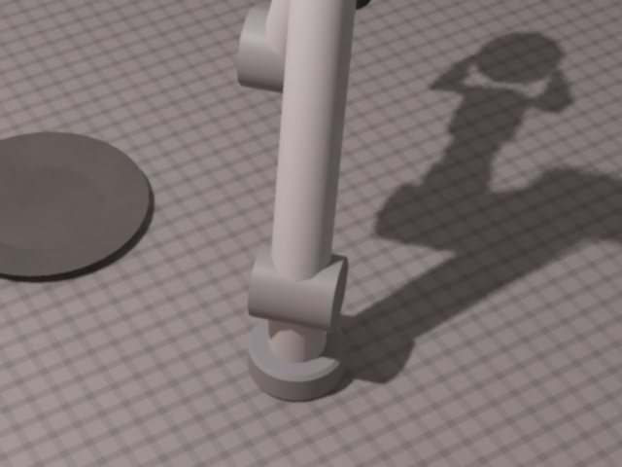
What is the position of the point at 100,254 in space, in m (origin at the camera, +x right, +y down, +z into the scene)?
(-0.218, 0.022, 1.603)

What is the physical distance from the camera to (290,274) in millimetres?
1404

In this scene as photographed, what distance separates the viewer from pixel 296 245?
4.545 feet

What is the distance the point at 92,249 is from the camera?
161.1cm

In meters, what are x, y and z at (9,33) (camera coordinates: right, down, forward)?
(-0.369, -0.245, 1.898)

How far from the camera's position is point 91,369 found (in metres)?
1.507

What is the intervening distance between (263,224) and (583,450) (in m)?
0.429

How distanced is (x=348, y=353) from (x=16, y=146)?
0.467m

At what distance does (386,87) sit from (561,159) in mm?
230

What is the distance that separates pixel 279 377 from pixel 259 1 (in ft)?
2.158

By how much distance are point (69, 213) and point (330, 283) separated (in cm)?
38.5

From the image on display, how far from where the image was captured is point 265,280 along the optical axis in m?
1.410

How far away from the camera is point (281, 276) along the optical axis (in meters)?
1.408

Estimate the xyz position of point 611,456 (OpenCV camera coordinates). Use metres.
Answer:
(0.281, 0.208, 1.446)

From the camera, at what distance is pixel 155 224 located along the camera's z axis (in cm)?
165.8

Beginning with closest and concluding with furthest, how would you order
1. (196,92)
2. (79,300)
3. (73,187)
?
(79,300), (73,187), (196,92)

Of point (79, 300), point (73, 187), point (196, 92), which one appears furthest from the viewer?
point (196, 92)

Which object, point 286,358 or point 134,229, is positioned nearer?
point 286,358

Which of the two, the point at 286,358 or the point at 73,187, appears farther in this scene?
the point at 73,187

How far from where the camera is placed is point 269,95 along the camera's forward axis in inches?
71.77

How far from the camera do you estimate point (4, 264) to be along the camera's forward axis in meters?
1.590

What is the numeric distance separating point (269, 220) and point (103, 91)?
29.3 centimetres

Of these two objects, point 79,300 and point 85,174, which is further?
point 85,174
